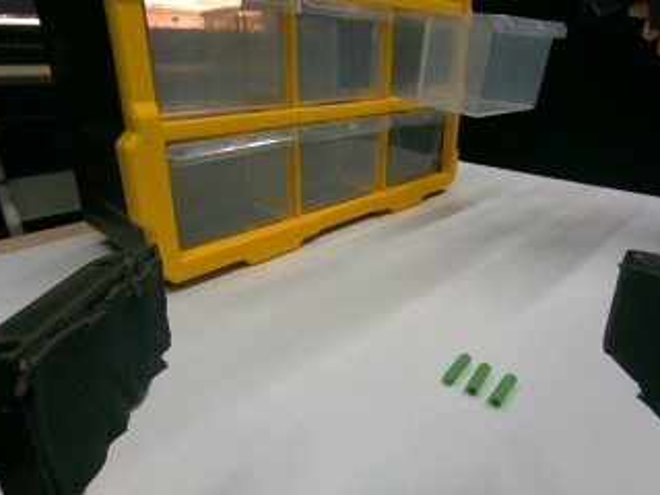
**When you look at this photo, can you tell me which of the two, the green cylinders at <479, 378> or pixel <545, 277>, is positioned farther away from the camera that took it?**
Pixel <545, 277>

**what is distance of pixel <605, 384> to the camera**
~239 millimeters

**Of pixel <452, 38> and pixel <225, 335>, is the latter farther from the camera? Write 1 for yes and 0 for no.**
0

**In three-dimensional space, how far apart are the green cylinders at <479, 378> and the organiser at <248, 124>?**
~238 millimeters

